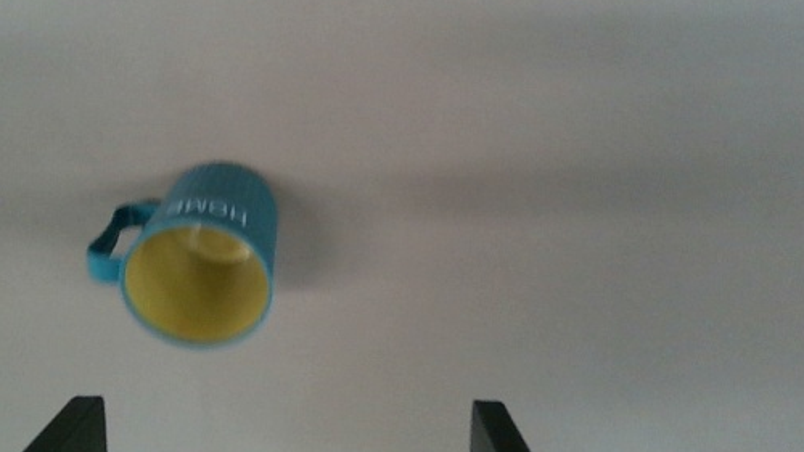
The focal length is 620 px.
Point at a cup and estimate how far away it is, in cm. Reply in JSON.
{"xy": [193, 277], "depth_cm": 41.0}
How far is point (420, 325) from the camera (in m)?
0.461
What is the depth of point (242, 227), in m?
0.341
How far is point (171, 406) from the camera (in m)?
0.493
